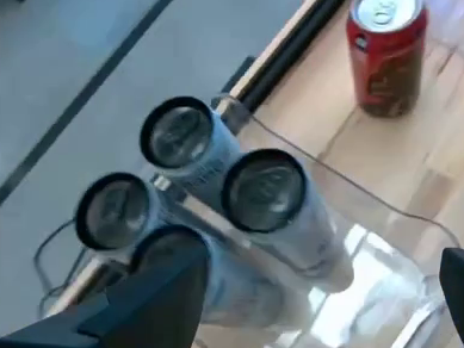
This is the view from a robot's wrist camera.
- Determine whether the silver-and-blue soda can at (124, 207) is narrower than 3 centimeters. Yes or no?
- no
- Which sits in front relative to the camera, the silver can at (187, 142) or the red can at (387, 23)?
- the silver can
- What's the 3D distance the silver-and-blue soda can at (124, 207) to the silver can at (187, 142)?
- approximately 5.8 centimeters
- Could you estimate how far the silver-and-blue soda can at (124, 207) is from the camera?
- approximately 24.8 centimeters
